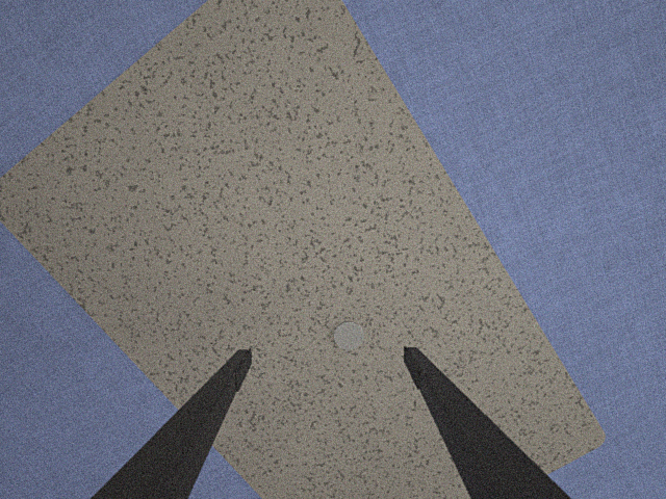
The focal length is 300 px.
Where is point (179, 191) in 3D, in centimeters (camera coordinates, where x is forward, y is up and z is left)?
(20.0, 3.9, 10.4)

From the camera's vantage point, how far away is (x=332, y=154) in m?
0.196

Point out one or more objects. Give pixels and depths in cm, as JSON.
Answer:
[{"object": "coin", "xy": [349, 335], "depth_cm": 22.1}]

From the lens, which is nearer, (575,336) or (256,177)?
(256,177)

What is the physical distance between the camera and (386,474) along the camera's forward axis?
24.9 cm

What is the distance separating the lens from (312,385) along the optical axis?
231 millimetres

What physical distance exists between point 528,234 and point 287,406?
223 millimetres

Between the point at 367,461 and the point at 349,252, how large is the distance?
0.179 m

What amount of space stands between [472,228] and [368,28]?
0.478 ft

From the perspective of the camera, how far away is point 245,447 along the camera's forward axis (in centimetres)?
24.2

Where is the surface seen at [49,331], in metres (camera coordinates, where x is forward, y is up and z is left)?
(0.222, -0.061, 0.213)

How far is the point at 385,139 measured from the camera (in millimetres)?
195

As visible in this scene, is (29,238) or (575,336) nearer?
(29,238)

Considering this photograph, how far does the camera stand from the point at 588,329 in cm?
22.5

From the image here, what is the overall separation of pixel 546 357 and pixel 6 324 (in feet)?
1.343

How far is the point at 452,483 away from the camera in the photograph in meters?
0.252

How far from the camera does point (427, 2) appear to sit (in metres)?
0.180

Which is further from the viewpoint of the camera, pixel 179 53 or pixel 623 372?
pixel 623 372
